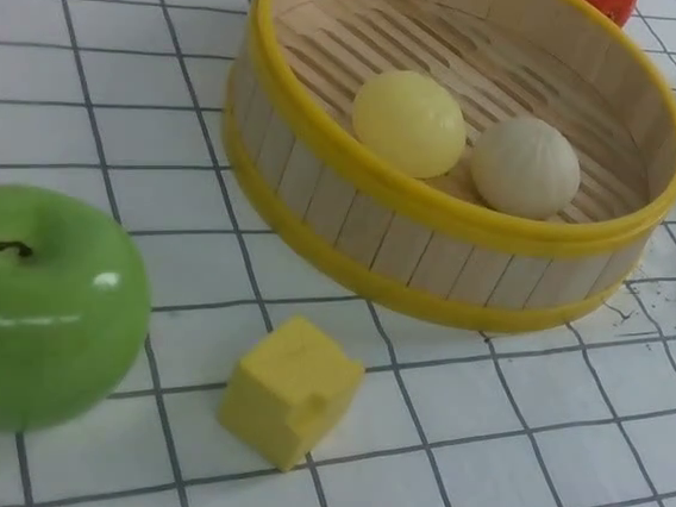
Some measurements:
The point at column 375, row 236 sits 45.1 cm from the camera.
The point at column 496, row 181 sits 48.0 cm from the camera.
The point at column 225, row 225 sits 47.9 cm from the camera.
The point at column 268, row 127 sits 47.0 cm from the camera.
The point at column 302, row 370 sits 39.1 cm from the camera.
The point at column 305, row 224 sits 46.9 cm from the camera.
